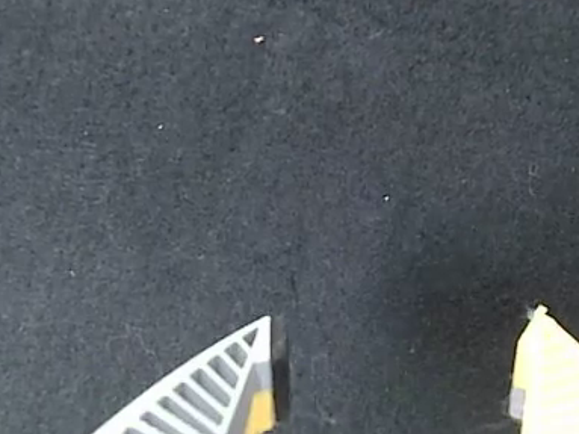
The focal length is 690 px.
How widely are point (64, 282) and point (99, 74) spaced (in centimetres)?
5.4

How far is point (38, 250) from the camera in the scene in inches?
7.16

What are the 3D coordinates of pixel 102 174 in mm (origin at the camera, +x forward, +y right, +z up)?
(181, -49, 11)

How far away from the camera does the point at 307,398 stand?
0.176 metres

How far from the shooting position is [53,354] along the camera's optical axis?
0.181 metres

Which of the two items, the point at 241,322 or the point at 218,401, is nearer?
the point at 218,401

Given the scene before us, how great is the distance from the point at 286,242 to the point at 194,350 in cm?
3.7

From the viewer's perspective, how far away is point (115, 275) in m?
0.180

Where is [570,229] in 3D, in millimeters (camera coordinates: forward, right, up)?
(172, 71, -3)

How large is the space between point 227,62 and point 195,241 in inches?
1.84

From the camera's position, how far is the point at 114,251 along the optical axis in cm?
18.0

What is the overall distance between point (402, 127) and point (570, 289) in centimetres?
5.9

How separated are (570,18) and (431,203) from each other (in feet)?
0.191

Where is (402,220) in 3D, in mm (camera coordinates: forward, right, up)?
(175, 29, -1)

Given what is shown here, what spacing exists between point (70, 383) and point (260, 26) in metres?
0.105

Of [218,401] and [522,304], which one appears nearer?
[218,401]

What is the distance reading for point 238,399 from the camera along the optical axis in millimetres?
110

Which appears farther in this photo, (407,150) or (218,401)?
(407,150)

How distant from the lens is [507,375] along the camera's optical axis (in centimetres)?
17.3

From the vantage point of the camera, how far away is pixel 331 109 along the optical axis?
0.177 m

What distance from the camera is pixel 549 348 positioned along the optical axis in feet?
0.391
